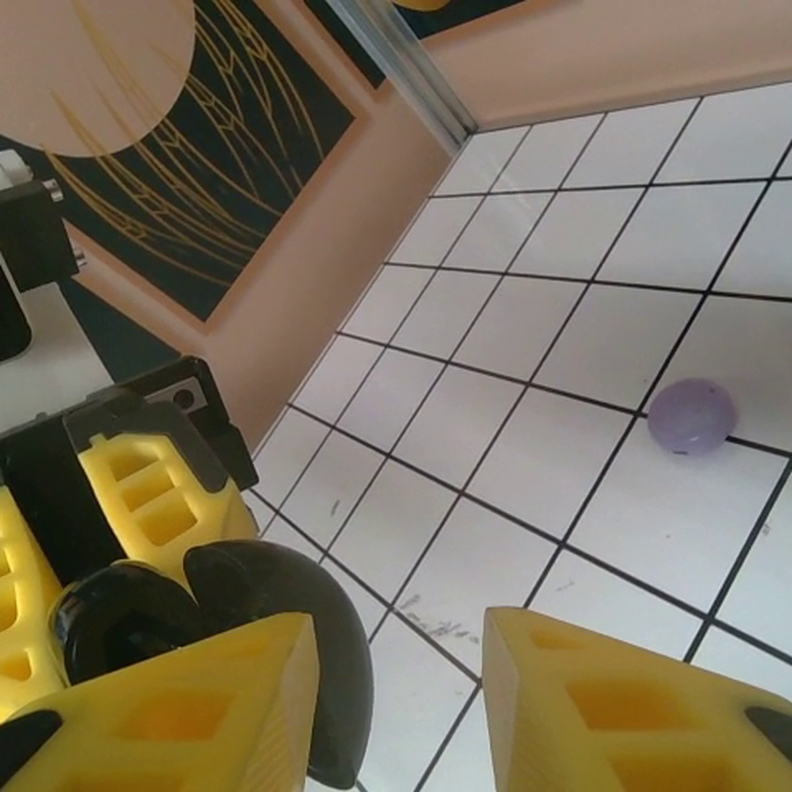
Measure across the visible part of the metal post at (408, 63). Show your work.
Physical size ~ 5.4 cm
Edges: (389, 79), (425, 50)
Size in pixels = sqrt((425 - 389)**2 + (79 - 50)**2) = 46 px
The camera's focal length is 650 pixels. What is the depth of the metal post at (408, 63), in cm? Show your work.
Depth = focal length * physical size / size in pixels = 650 * 5.4 / 46 = 76.3 cm
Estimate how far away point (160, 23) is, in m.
0.650
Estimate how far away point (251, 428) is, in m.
0.764
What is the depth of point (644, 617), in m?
0.358
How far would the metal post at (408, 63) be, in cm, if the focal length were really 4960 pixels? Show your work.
Depth = focal length * physical size / size in pixels = 4960 * 5.4 / 46 = 582.3 cm
